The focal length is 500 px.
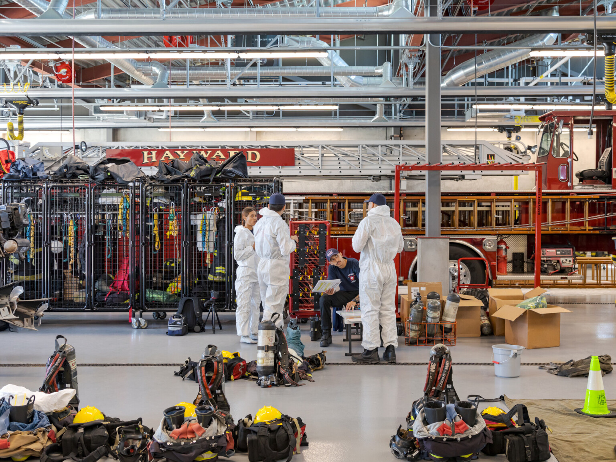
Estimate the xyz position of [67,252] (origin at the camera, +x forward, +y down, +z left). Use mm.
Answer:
(8359, 363, 4002)

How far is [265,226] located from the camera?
21.1 ft

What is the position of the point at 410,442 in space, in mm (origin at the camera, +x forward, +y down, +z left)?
(3527, 1486, -716)

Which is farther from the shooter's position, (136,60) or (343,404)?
(136,60)

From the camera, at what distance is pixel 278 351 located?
5.14 metres

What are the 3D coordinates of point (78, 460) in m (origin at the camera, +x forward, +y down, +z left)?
(3.36, 1.53, 1.53)

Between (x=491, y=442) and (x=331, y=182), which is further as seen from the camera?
(x=331, y=182)

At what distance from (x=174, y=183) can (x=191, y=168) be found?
375 millimetres

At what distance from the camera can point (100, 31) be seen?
25.6 feet

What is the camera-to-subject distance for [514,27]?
25.1ft

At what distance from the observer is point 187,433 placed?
3375 millimetres

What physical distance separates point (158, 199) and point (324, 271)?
3161 mm

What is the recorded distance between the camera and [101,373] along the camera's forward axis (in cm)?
566

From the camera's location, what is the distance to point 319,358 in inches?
231

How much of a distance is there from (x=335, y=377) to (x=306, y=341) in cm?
182

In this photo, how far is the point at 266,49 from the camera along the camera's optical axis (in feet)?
30.7

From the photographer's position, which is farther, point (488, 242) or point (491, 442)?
point (488, 242)

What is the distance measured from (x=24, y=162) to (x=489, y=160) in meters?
8.62

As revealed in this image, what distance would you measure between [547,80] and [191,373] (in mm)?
12542

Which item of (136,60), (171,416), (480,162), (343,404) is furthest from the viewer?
(136,60)

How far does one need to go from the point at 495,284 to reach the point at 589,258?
2.17m

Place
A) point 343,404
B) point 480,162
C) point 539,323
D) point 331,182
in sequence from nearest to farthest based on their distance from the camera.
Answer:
point 343,404, point 539,323, point 480,162, point 331,182

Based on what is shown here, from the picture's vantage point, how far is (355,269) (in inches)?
287
